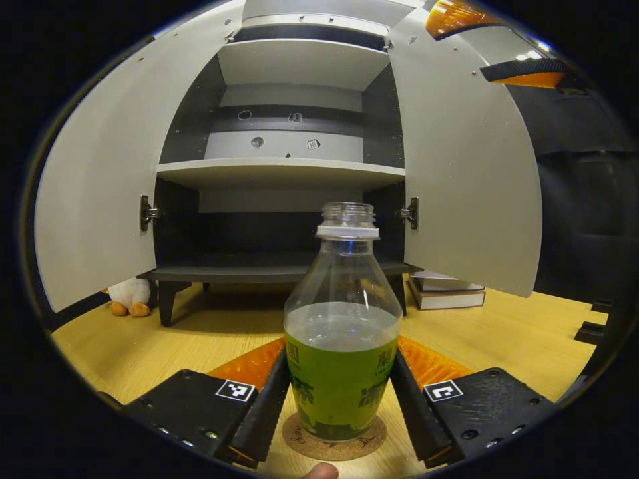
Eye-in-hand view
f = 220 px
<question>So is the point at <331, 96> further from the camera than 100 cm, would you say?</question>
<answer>no</answer>
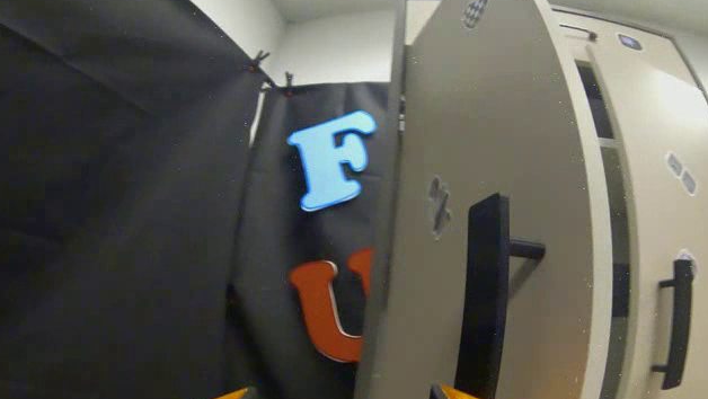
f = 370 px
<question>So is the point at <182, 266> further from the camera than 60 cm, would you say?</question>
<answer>yes</answer>
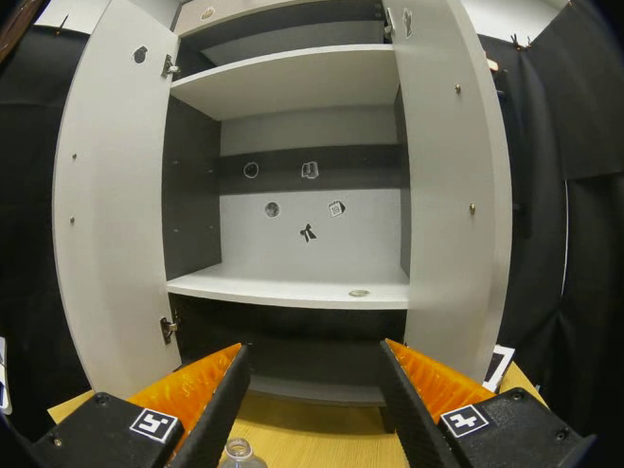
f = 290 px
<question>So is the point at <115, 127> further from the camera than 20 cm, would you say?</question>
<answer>yes</answer>
